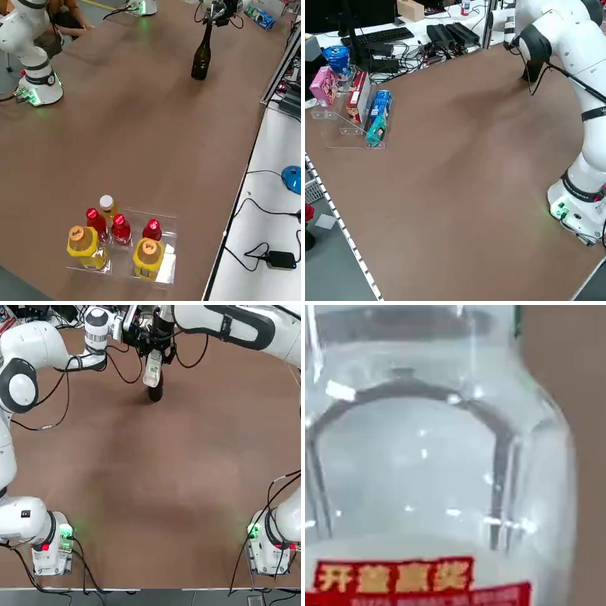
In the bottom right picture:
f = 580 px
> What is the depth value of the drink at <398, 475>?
roughly 10.6 cm
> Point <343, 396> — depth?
roughly 10.9 cm
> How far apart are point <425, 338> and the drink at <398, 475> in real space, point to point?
roughly 2.7 cm
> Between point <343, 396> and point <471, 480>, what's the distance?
roughly 2.9 cm
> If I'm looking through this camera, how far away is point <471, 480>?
roughly 10.6 cm
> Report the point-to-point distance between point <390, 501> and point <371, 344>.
roughly 3.0 cm
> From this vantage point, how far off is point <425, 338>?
roughly 11.0 cm
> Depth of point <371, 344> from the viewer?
roughly 11.0 cm
